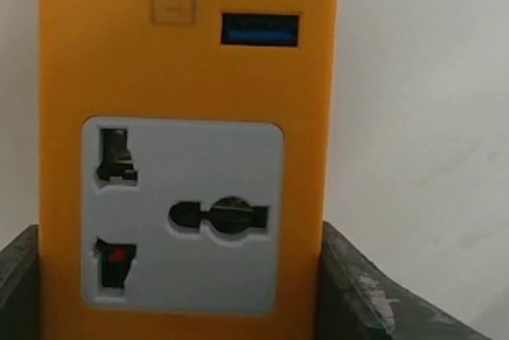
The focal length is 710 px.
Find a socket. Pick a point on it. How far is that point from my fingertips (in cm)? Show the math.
Where the fingertips would meet: at (180, 238), depth: about 14.9 cm
Socket: at (180, 212), depth: about 12.0 cm
Forward = object depth - fingertip depth = 12.0 - 14.9 = -2.9 cm
Right of the fingertips: about 0.0 cm
Down from the fingertips: about -0.8 cm
Distance = sqrt(forward^2 + right^2 + down^2) = sqrt((-2.9)^2 + 0.0^2 + (-0.8)^2) = 3.0 cm
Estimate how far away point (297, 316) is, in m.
0.12
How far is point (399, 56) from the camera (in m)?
0.17
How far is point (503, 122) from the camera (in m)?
0.19
